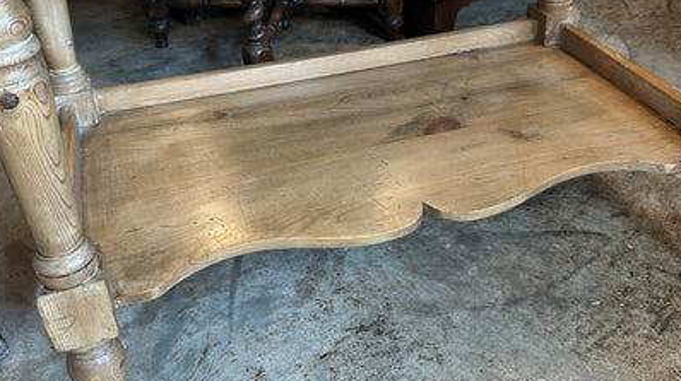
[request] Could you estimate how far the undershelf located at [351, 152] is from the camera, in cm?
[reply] Around 133.7 cm.
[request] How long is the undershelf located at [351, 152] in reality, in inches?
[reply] Around 30.6 in.
